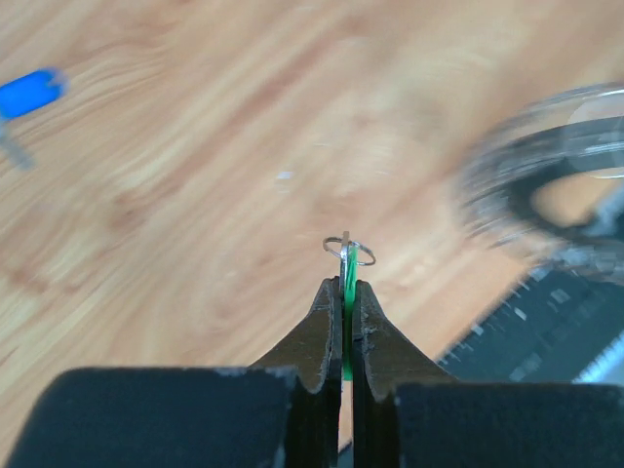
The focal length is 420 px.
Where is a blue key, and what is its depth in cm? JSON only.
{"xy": [35, 90], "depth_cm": 29.5}
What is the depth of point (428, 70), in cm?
34.6
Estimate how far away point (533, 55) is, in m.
0.36
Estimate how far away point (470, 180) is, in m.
0.36
